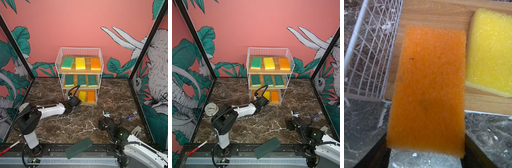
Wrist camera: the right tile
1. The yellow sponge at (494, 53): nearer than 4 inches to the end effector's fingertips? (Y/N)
N
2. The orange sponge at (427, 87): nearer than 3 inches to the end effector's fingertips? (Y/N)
Y
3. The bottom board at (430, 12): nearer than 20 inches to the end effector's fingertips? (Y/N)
Y
